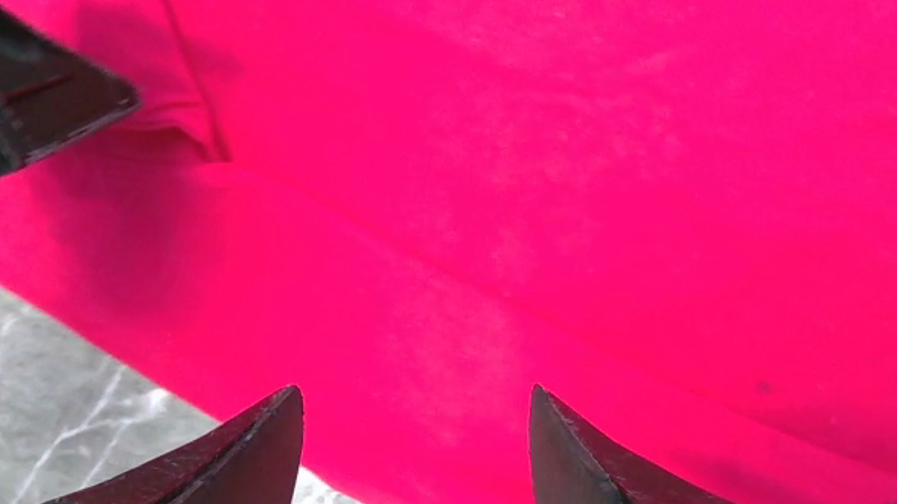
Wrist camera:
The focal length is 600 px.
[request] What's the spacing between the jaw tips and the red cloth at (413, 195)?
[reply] 15.3 cm
